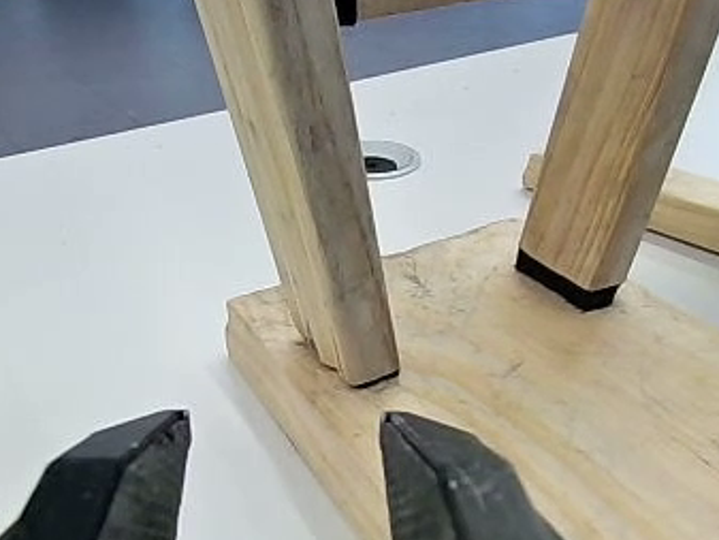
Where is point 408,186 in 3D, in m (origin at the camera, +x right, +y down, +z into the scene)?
(0.026, -0.044, 0.380)

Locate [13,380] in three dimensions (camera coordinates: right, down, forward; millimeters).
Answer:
(-127, 40, 225)

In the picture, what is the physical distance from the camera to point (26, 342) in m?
0.246

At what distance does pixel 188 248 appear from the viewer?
0.313 metres

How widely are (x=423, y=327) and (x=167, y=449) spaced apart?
145 mm

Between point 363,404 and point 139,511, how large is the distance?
0.388ft

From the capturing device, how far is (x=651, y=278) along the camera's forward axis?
0.303m

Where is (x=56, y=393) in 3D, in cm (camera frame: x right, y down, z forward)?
(-10.9, 4.3, 22.0)

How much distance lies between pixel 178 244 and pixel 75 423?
127 mm

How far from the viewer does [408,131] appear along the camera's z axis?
17.75 inches

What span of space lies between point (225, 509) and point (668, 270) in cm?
23.0

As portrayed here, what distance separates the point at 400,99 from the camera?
503 mm

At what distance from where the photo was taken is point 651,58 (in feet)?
0.680

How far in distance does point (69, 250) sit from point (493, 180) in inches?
9.15

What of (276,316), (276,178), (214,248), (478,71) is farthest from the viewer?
(478,71)

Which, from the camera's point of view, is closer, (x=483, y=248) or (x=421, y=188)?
(x=483, y=248)

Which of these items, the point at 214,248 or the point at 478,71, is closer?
the point at 214,248

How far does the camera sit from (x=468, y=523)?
0.064 meters

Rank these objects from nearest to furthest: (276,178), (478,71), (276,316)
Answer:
(276,178) → (276,316) → (478,71)

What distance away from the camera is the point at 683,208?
0.329 metres

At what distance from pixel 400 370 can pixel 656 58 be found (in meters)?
0.112

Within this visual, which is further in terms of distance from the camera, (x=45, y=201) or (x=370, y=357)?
(x=45, y=201)

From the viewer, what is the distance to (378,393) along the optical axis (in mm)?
190
